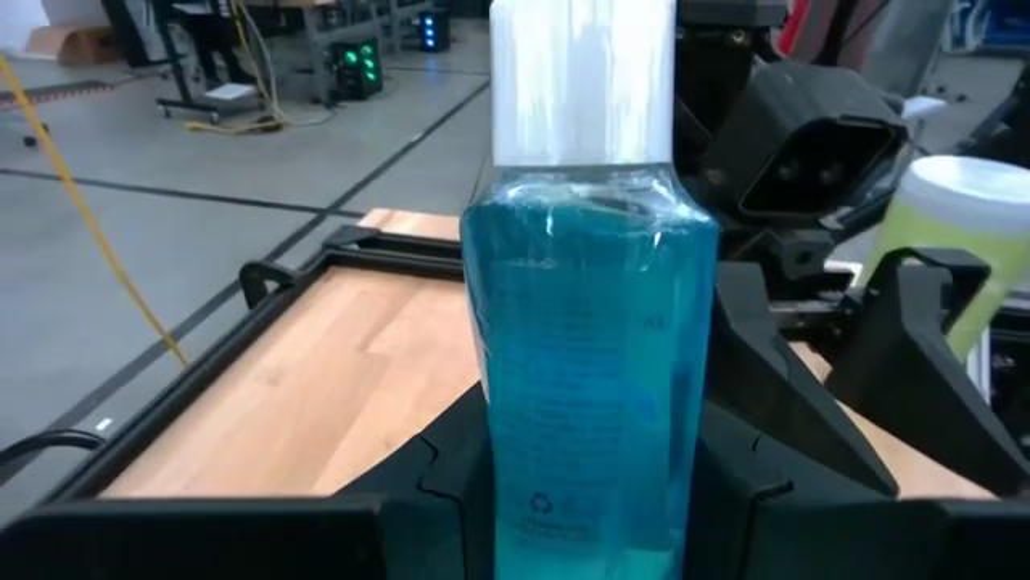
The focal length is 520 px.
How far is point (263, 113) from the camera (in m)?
4.162
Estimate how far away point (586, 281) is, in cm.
6.4
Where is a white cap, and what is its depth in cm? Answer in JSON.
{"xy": [583, 84], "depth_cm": 6.8}
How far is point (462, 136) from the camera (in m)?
3.864
